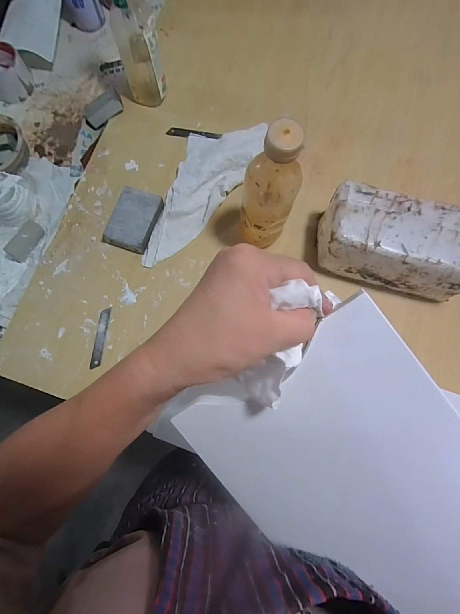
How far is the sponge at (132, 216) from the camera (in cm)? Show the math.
Edge pixels: (145, 191), (121, 248)
True size ≈ 10.4 cm
Size in pixels = √((145 − 121)² + (248 − 191)²) = 62 px
Focal length ≈ 300 px
Distance = focal length × true size ÷ size in pixels = 300 × 10.4 ÷ 62 = 50.3 cm
